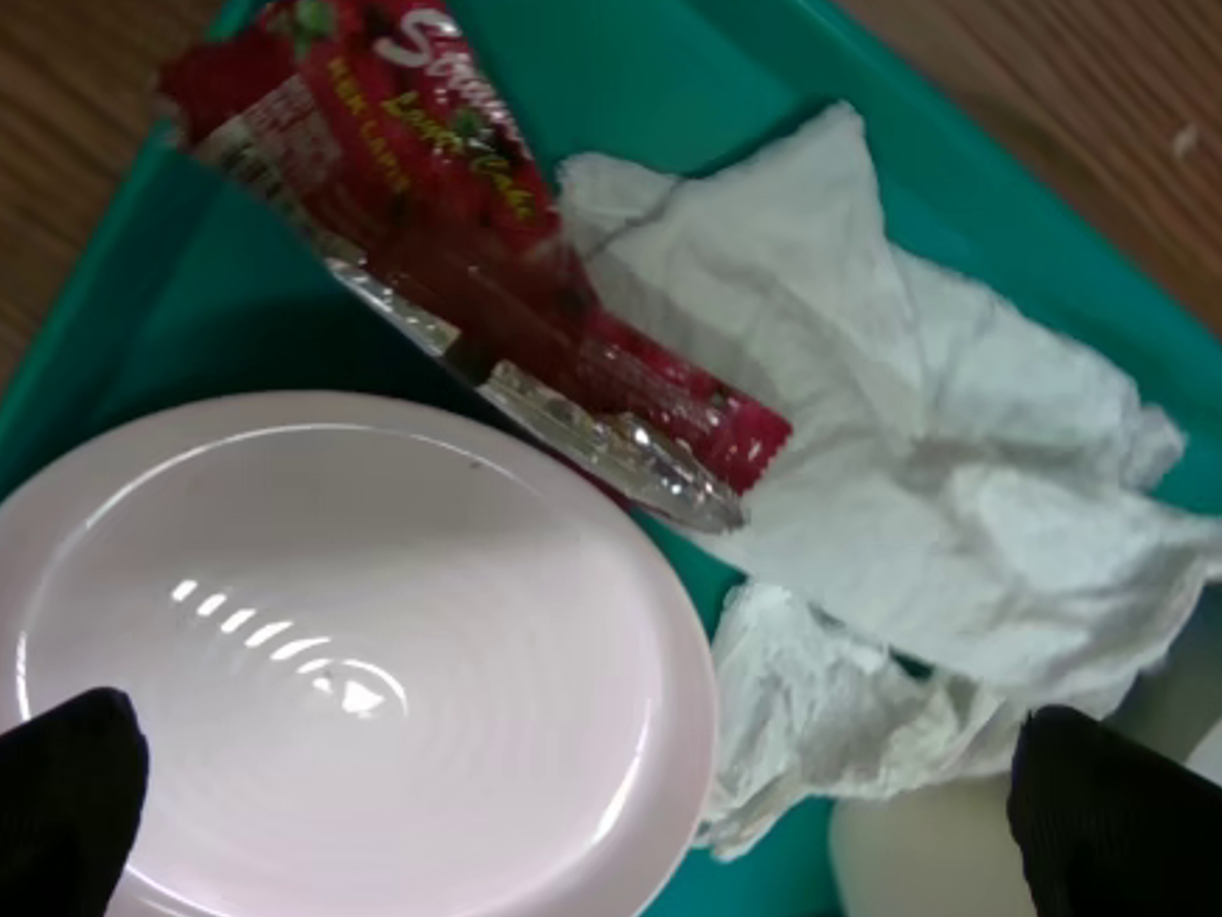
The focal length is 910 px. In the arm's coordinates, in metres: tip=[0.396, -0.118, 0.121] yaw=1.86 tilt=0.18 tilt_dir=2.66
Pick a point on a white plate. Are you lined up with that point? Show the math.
White plate: pixel (385, 618)
Going straight down, the gripper lands at: (526, 455)
Offset right in the picture: about -0.033 m
Offset up in the picture: about -0.056 m
Picture right, in the arm's axes = (cos(yaw), sin(yaw)) = (cos(1.86), sin(1.86)) = (-0.285, 0.958)
Picture up, in the arm's axes = (-sin(yaw), cos(yaw)) = (-0.958, -0.285)
Move = offset right * picture right + offset up * picture up = -0.033 * (-0.285, 0.958) + (-0.056) * (-0.958, -0.285) = (0.063, -0.016) m
Target = tip + move = (0.396, -0.118) + (0.063, -0.016) = (0.459, -0.134) m
Distance to move = sqrt(0.063^2 + (-0.016)^2) = 0.065 m
Lined up (within 0.02 m)? 0.065 >= 0.02, so no
